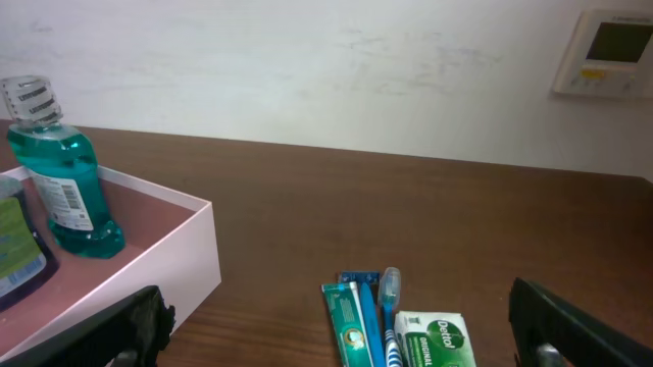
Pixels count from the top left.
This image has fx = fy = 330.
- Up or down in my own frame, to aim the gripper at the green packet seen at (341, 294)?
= down
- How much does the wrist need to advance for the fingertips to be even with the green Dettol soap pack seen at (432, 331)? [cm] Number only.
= 11.0
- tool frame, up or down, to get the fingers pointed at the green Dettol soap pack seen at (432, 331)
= down
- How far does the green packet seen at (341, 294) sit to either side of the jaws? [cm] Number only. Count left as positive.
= -1.5
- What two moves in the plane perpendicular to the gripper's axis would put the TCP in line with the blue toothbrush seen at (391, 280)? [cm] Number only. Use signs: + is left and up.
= -6.2, -13.9
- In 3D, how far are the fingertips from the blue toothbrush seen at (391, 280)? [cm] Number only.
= 22.8
